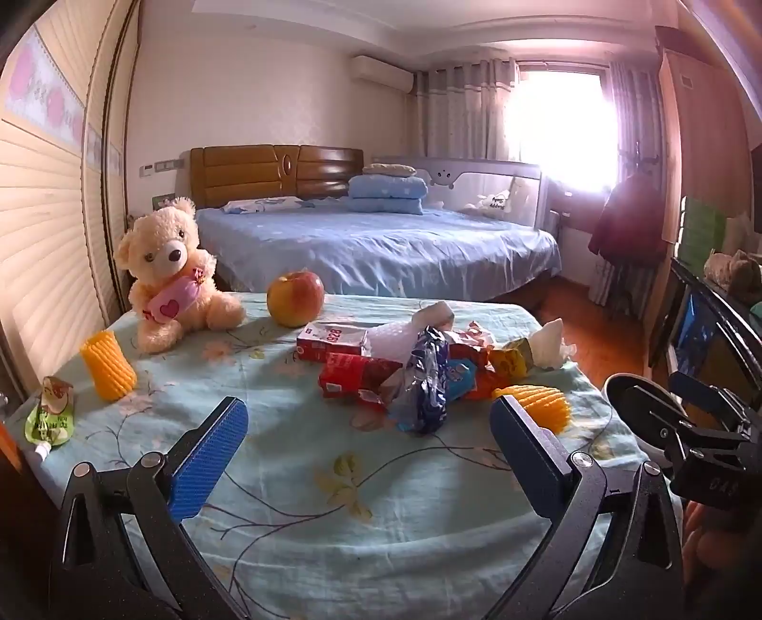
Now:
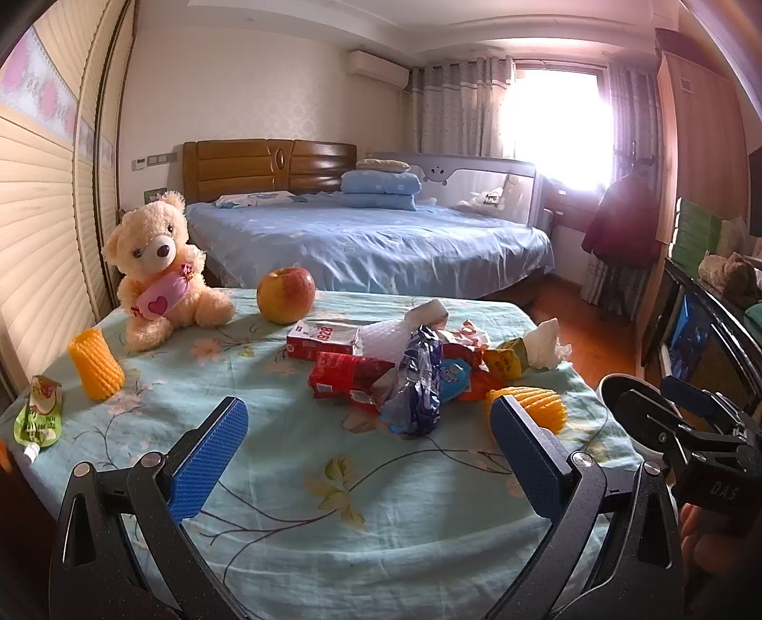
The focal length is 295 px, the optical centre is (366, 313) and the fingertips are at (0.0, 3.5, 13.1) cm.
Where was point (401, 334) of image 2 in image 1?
[408, 335]
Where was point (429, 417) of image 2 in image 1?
[436, 414]
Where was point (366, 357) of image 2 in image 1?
[375, 357]
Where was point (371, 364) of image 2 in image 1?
[379, 364]
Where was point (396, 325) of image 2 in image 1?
[403, 327]
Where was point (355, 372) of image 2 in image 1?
[363, 372]
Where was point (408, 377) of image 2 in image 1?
[415, 376]
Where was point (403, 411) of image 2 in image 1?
[410, 409]
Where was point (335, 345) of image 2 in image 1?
[343, 346]
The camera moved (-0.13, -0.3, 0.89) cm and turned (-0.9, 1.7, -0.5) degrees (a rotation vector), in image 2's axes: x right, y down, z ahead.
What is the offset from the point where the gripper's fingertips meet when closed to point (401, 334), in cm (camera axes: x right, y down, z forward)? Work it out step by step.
Same point in image 1: (408, 335)
Lens distortion: small
With the camera's turn undone = (408, 335) rotated by (0.9, -1.7, 0.5) degrees = (399, 331)
Disparity in y = 331 - 334 = -3 px, too small to triangulate
Estimated depth ~ 32.7 cm
Right of the camera = (x - centre x) * depth / focal length = (401 - 366) * 32.7 / 295 = 3.9 cm
Down from the camera = (y - centre y) * depth / focal length = (334 - 313) * 32.7 / 295 = 2.3 cm
From the fingertips = (right, down, depth) - fingertips = (3.9, 2.3, 32.7) - (0.0, 3.5, 13.1) = (3.9, -1.2, 19.6) cm
Would closing now pinch that exact spot? no
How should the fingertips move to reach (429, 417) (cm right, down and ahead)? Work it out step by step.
Same point in image 1: (436, 414)
Lens distortion: small
With the camera's turn undone = (436, 414) rotated by (0.9, -1.7, 0.5) degrees = (426, 409)
Disparity in y = 409 - 417 = -8 px, too small to triangulate
Estimated depth ~ 22.9 cm
Right of the camera ~ 5.2 cm
Down from the camera ~ 8.5 cm
From the fingertips = (right, down, depth) - fingertips = (5.2, 8.5, 22.9) - (0.0, 3.5, 13.1) = (5.2, 5.0, 9.8) cm
Would closing now pinch that exact spot? no
